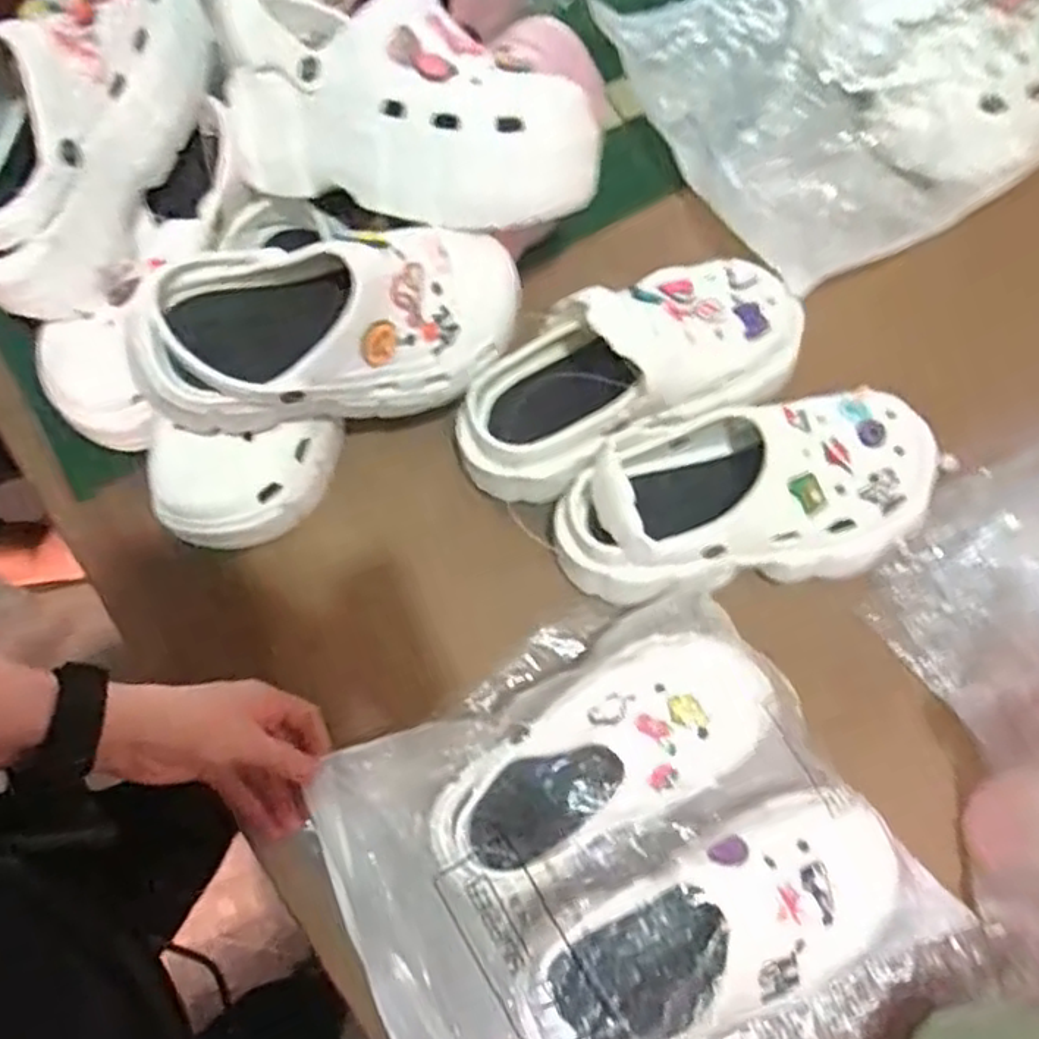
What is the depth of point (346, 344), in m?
0.512
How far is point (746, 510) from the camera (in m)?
0.565
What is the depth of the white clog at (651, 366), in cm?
61.2
